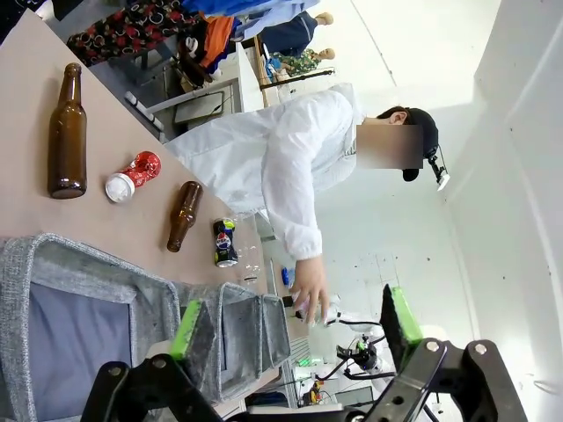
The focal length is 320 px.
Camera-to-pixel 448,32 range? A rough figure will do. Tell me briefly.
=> Pixel 448,32 has a depth from the camera of 354 centimeters.
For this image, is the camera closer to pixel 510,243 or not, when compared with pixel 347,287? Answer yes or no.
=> Yes.
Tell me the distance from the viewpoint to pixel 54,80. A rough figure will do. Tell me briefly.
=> The range from the camera to pixel 54,80 is 34 centimeters.
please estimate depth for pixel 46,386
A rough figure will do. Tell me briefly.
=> The camera depth at pixel 46,386 is 24 centimeters.
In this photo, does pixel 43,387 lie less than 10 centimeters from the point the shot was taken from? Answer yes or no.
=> No.
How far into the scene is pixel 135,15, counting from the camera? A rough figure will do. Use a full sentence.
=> From the viewpoint of this photo, pixel 135,15 is 108 centimeters away.
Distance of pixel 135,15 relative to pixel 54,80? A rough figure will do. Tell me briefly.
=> Pixel 54,80 and pixel 135,15 are 105 centimeters apart.
